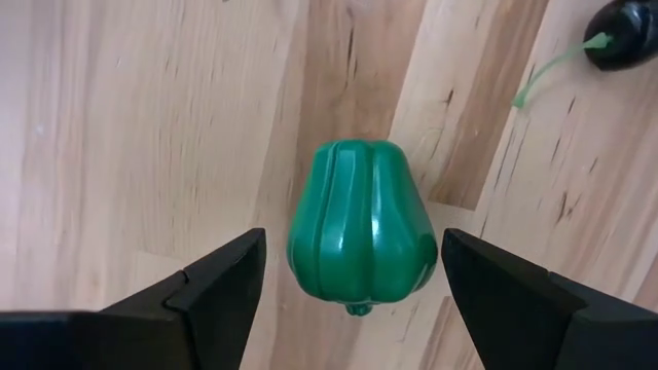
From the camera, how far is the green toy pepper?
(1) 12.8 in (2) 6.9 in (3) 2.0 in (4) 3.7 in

(4)

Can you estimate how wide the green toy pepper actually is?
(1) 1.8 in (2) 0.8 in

(1)

